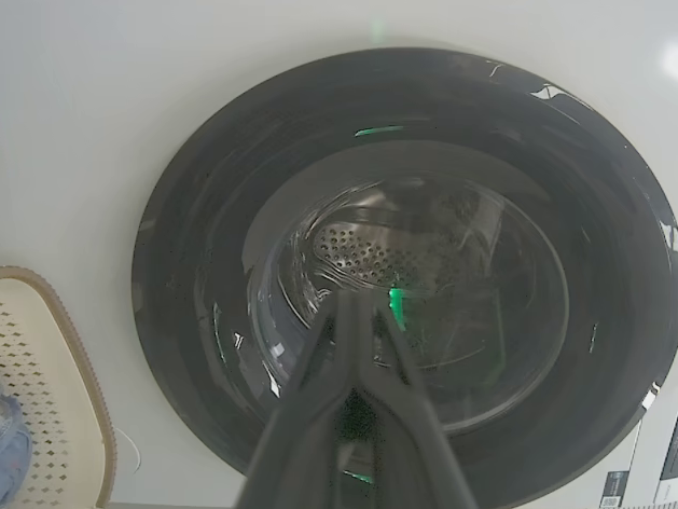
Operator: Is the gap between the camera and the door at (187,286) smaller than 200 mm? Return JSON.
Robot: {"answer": false}
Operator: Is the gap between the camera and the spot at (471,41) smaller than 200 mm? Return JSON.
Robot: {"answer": false}
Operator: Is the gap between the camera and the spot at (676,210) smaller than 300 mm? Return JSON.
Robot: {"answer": false}
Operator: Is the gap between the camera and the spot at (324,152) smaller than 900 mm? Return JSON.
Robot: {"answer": true}
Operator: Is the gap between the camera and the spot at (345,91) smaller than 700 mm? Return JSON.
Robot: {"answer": true}
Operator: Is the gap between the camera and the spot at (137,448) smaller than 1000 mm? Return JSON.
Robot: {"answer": true}
